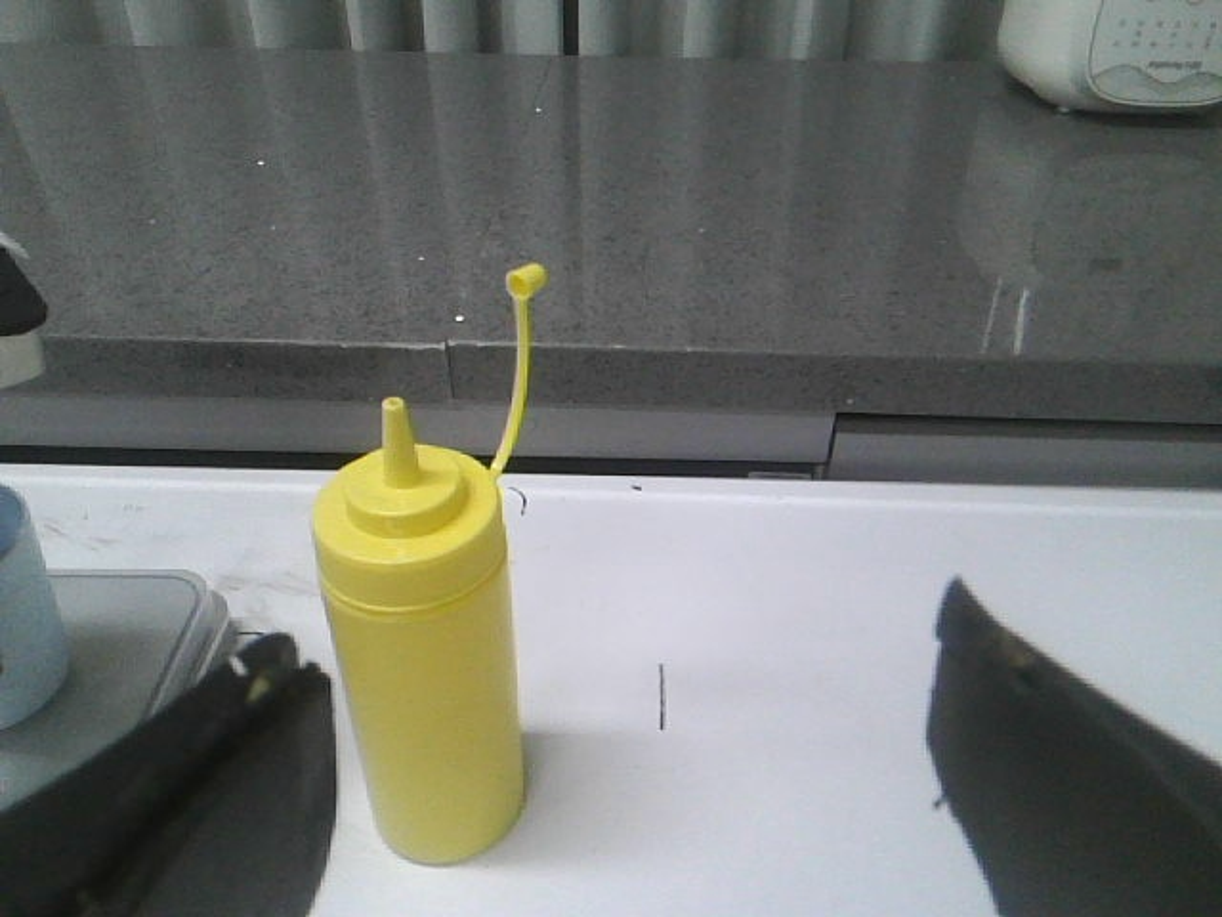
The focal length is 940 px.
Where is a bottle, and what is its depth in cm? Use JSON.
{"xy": [409, 526], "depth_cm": 28.7}
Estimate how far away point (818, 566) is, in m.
0.514
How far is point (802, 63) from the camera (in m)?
0.979
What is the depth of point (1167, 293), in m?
0.574
